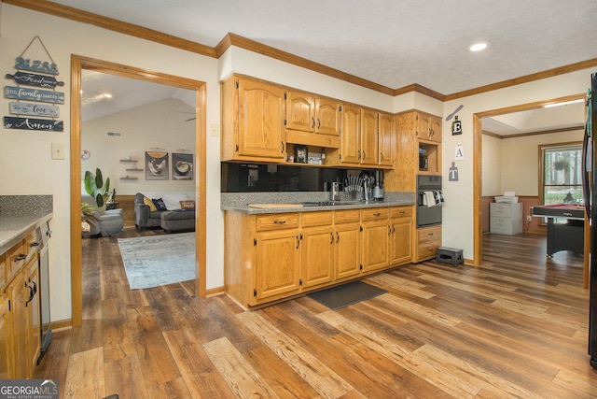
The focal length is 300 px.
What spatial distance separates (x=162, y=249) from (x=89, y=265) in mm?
1153

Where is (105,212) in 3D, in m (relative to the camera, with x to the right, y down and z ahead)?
(-4.28, 0.29, 6.73)

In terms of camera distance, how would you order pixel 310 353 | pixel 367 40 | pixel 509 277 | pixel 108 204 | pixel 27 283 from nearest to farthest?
1. pixel 27 283
2. pixel 310 353
3. pixel 367 40
4. pixel 509 277
5. pixel 108 204

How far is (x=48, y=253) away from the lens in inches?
88.5

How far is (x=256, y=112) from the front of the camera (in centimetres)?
291

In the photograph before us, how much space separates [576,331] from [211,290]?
9.93ft

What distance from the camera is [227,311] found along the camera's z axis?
2621 mm

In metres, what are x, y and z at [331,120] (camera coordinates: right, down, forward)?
(0.38, -0.92, 3.52)

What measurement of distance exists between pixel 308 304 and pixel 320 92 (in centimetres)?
225

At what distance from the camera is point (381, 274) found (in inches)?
146

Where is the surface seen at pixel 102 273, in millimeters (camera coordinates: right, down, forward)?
(-2432, 913, 3754)

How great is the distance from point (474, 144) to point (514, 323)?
2598mm

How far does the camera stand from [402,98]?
13.6 ft

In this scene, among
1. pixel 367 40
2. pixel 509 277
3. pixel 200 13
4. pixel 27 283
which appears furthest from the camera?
pixel 509 277

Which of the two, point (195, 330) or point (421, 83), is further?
point (421, 83)

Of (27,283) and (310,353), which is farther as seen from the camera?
(310,353)

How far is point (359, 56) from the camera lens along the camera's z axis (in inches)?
124

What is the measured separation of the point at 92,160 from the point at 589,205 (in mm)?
8938

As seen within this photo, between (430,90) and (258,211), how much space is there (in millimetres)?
3159

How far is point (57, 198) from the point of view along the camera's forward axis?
2.28 meters

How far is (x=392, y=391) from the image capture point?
1.60 meters

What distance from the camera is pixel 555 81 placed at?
3.51m

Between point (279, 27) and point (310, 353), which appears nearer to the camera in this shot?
point (310, 353)
